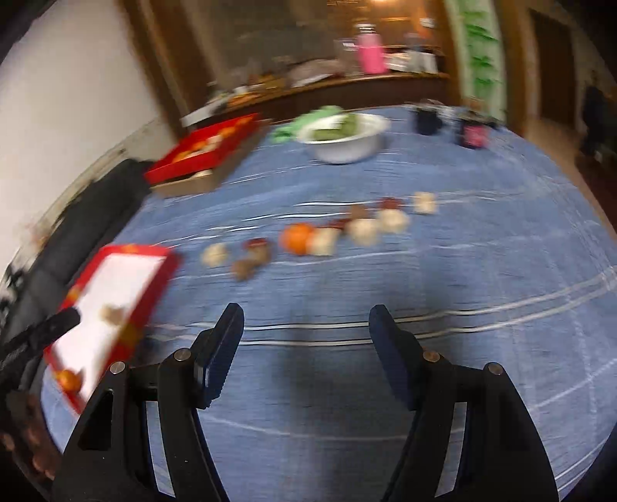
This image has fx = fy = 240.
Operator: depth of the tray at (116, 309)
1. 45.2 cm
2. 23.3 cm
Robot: 2.
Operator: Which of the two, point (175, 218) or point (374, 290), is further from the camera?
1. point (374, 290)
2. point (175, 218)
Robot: 2.
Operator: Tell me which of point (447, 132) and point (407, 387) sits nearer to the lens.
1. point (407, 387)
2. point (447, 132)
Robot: 1.
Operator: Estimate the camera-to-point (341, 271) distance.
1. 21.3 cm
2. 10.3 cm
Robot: 1.
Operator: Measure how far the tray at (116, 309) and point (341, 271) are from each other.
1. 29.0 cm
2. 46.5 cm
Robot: 1.
